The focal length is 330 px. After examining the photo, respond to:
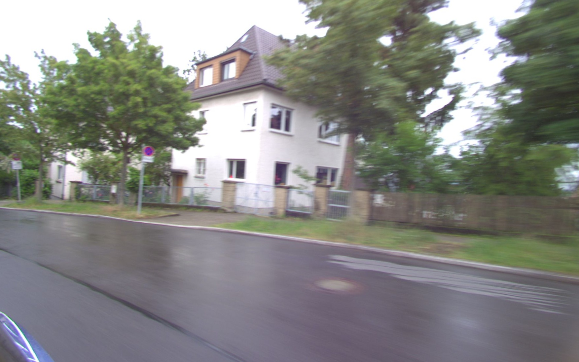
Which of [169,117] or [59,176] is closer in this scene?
[169,117]

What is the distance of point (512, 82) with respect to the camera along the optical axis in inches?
264

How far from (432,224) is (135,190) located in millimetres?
16428

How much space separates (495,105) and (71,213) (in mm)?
18404

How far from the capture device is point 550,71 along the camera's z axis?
17.1ft

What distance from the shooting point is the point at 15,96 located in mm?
15992

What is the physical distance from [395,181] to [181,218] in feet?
30.3

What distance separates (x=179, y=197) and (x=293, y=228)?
15.6 meters

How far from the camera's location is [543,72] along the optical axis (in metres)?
5.27

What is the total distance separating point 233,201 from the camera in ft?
53.2

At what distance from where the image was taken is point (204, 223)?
12531 millimetres

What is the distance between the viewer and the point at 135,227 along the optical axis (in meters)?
11.5

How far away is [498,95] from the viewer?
466 inches

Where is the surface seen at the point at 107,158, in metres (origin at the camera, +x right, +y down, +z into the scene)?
(-12.62, -1.53, 22.64)

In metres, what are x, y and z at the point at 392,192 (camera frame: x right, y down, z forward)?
(3.92, 0.40, 12.56)

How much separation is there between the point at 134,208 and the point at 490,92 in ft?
52.4

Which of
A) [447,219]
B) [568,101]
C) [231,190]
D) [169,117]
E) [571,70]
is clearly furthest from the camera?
[231,190]

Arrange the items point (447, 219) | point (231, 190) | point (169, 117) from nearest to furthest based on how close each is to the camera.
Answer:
point (447, 219)
point (169, 117)
point (231, 190)

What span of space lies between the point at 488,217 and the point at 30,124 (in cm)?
2106

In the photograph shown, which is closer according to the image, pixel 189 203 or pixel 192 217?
pixel 192 217

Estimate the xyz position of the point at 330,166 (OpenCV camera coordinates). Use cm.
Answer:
(267, -92, 2170)

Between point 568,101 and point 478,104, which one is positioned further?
point 478,104

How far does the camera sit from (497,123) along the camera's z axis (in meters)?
11.3
